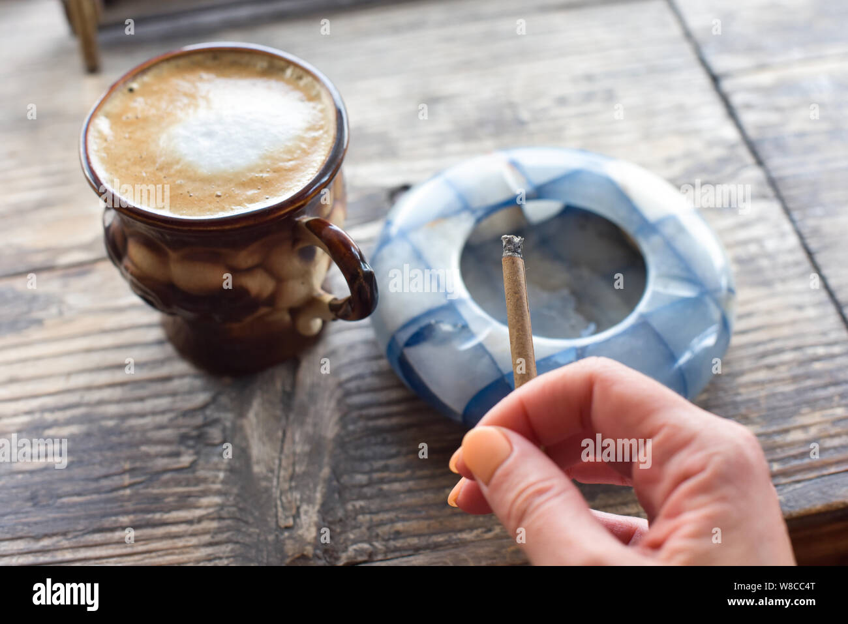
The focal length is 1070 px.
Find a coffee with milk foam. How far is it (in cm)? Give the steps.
Pixel: (212, 132)
Edges: (89, 146), (333, 120)
Size in the image = √((333 − 89)² + (146 − 120)²) = 245 px
Actual size ≈ 8.2 cm
Distance from the camera = focal length × actual size / size in the image = 1070 × 8.2 / 245 = 35.8 cm
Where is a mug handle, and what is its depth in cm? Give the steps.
Pixel: (349, 271)
Edges: (331, 223), (341, 319)
Size in the image = √((341 − 331)² + (319 − 223)²) = 97 px
Actual size ≈ 3.0 cm
Distance from the camera = focal length × actual size / size in the image = 1070 × 3.0 / 97 = 33.1 cm
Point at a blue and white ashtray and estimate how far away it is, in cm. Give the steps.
Pixel: (574, 274)
Edges: (378, 282), (729, 270)
Size in the image = √((729 − 378)² + (282 − 270)²) = 351 px
Actual size ≈ 12.3 cm
Distance from the camera = focal length × actual size / size in the image = 1070 × 12.3 / 351 = 37.5 cm
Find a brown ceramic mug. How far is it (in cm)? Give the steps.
Pixel: (240, 252)
Edges: (121, 79), (306, 343)
Size in the image = √((306 − 121)² + (343 − 79)²) = 322 px
Actual size ≈ 10.5 cm
Distance from the camera = focal length × actual size / size in the image = 1070 × 10.5 / 322 = 34.9 cm
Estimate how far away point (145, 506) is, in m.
0.369
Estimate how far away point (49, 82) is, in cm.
49.6
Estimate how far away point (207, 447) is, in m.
0.381
